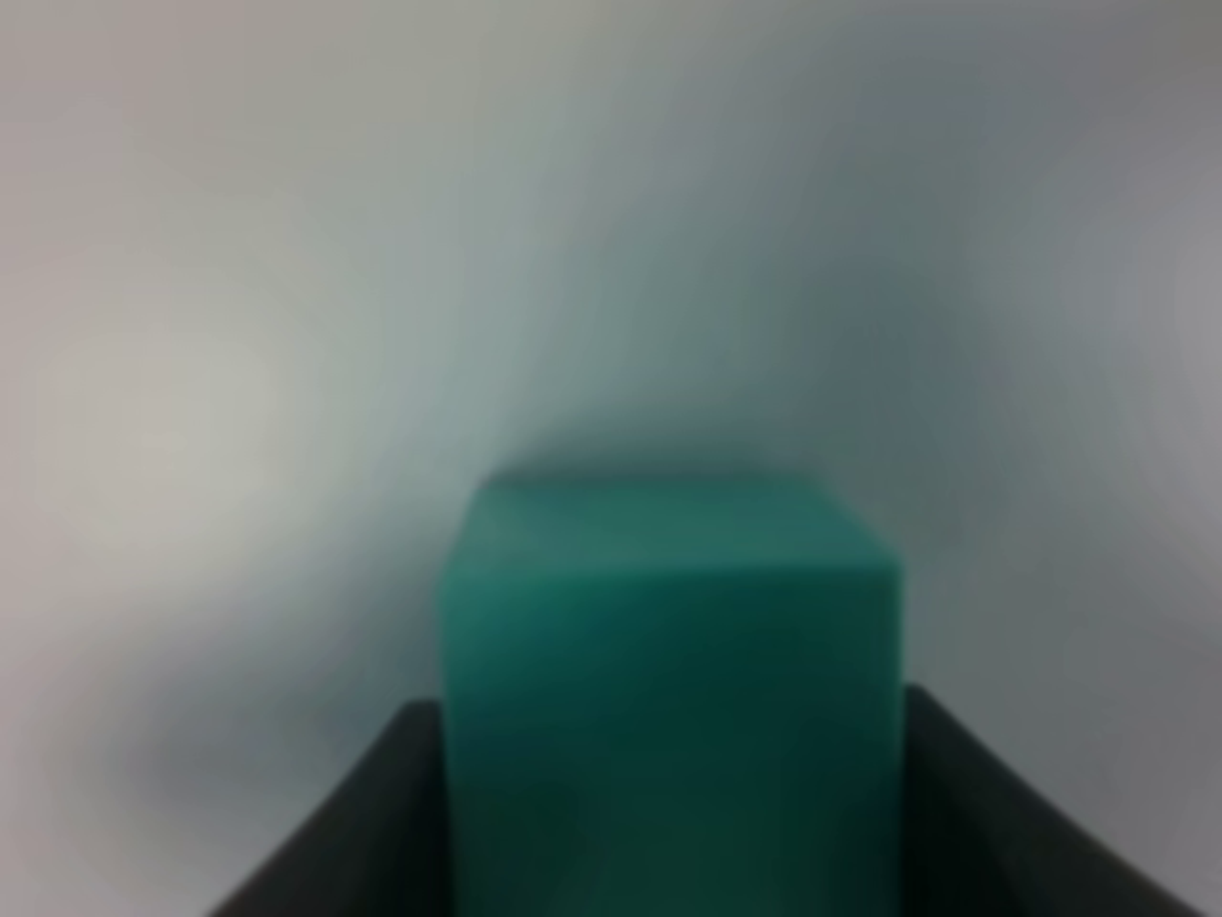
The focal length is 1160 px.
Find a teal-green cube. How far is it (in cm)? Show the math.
Position in the image: (673, 650)
Edges: (445, 698), (900, 698)
Size in pixels = 900 - 445 = 455 px
Real size ≈ 4.2 cm
Distance from the camera = focal length · real size / size in pixels = 1160 · 4.2 / 455 = 10.7 cm
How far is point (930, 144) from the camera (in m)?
0.120
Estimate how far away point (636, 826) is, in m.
0.108
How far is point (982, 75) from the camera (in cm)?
12.0
